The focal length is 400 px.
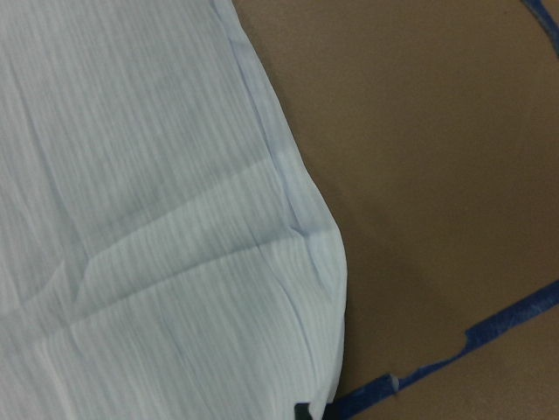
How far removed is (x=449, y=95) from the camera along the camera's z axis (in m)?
0.213

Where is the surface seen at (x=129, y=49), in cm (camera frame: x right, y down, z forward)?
(-8.4, -8.8, 22.4)

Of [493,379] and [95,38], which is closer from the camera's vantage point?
[493,379]

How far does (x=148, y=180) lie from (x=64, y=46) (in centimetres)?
9.3

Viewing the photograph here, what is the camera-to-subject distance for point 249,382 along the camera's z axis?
0.646 ft

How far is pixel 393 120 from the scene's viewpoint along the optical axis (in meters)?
0.213

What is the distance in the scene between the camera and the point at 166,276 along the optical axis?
207 millimetres

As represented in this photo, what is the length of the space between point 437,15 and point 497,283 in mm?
145

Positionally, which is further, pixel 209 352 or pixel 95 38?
pixel 95 38

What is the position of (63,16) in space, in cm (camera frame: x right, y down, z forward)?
(-12.4, -10.9, 22.9)

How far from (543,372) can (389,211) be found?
105mm

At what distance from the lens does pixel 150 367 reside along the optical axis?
0.201m

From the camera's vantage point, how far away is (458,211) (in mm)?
205

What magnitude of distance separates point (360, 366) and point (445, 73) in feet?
0.515

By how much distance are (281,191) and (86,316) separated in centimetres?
11.8

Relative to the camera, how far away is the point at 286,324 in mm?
199

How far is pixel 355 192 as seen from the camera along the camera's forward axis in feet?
0.684

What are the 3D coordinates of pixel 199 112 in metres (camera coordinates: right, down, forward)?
(-0.044, -0.052, 0.217)

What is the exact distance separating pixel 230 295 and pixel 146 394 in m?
0.063

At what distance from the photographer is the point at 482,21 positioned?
21.7 cm
